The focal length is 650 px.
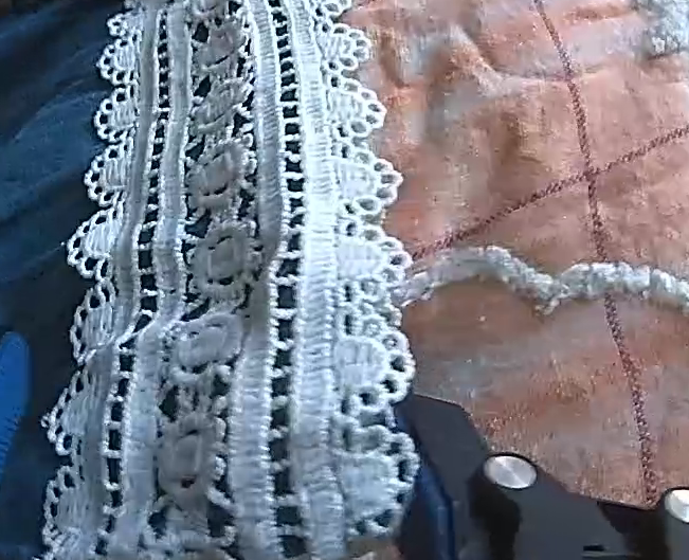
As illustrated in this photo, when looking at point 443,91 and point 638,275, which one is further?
point 443,91

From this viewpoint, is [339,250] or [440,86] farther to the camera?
[440,86]

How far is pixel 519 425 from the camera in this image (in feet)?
0.35

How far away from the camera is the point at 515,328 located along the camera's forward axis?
0.370 ft

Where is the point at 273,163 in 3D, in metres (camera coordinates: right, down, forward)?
(-0.013, -0.021, 0.118)

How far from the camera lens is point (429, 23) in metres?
0.15

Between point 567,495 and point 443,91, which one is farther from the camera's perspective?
point 443,91

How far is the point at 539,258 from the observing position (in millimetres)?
116

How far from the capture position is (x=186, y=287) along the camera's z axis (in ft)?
0.38

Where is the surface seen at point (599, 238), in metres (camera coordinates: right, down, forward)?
(0.048, -0.006, 0.115)

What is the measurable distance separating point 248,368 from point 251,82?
64mm

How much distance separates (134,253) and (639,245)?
0.10 metres

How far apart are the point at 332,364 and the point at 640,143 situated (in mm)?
76

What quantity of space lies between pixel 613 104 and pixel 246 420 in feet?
0.31

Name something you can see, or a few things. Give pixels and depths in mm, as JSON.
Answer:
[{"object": "quilt", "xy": [665, 66], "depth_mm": 124}]

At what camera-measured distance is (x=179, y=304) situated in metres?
0.12

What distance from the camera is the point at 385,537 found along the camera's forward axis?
0.09 metres

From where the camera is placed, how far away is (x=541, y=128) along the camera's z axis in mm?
126
